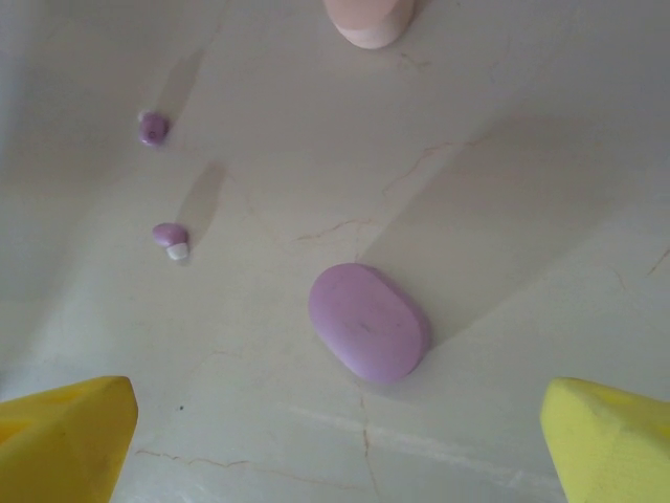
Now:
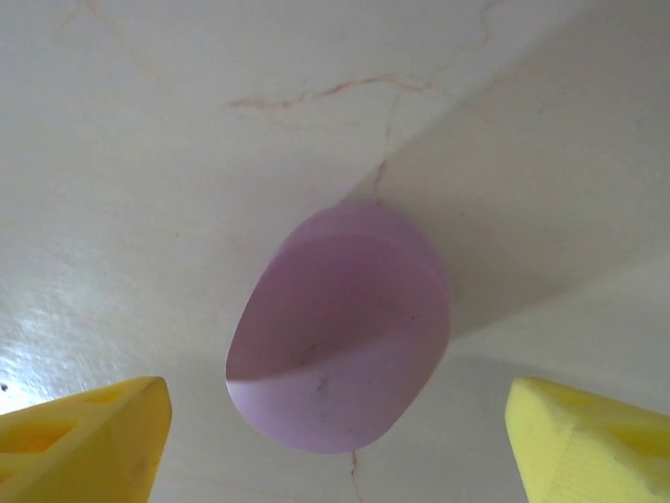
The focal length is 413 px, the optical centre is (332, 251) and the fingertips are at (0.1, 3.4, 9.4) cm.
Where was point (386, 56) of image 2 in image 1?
[353, 212]
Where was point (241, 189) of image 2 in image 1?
[302, 274]
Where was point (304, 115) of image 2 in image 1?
[325, 239]
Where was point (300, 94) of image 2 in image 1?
[323, 231]
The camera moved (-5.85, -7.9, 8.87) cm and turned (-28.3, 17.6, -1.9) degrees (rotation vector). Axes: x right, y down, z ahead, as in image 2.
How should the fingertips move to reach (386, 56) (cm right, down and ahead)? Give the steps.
Match in image 1: (353, 212)
Lens distortion: small
Corrected for the turn = (353, 212) rotated by (28.3, -17.6, 1.9) degrees = (218, -34)
Parallax in x = 218 − 386 = -168 px
Pixels from centre = 218 − 332 = -114 px
Depth = (focal length × move right − pixels from centre × move ahead) ÷ parallax = (413 × (-5.85) − (-114) × 8.87) ÷ (-168) = (-2416.05 − (-1011.18)) ÷ (-168) = -1404.87 ÷ (-168) = 8.4 cm
Right of the camera = (x − centre x) × depth ÷ focal length = (386 − 332) × 8.4 ÷ 413 = 1.1 cm
Down from the camera = (y − centre y) × depth ÷ focal length = (56 − 251) × 8.4 ÷ 413 = -4.0 cm
Offset = (right, down, depth) − fingertips = (1.1, -4.0, 8.4) − (0.1, 3.4, 9.4) = (1.0, -7.4, -1.0) cm
Between the fingers? no
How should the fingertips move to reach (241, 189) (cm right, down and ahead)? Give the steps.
Match in image 1: (302, 274)
Lens distortion: small
Corrected for the turn = (302, 274) rotated by (28.3, -17.6, 1.9) degrees = (156, 45)
Parallax in y = 45 − 189 = -144 px
Pixels from centre = 45 − 251 = -206 px
Depth = (focal length × move down − pixels from centre × move ahead) ÷ parallax = (413 × (-7.9) − (-206) × 8.87) ÷ (-144) = (-3262.7 − (-1827.22)) ÷ (-144) = -1435.48 ÷ (-144) = 10.0 cm
Right of the camera = (x − centre x) × depth ÷ focal length = (241 − 332) × 10.0 ÷ 413 = -2.2 cm
Down from the camera = (y − centre y) × depth ÷ focal length = (189 − 251) × 10.0 ÷ 413 = -1.5 cm
Offset = (right, down, depth) − fingertips = (-2.2, -1.5, 10.0) − (0.1, 3.4, 9.4) = (-2.3, -4.9, 0.6) cm
Between the fingers? no
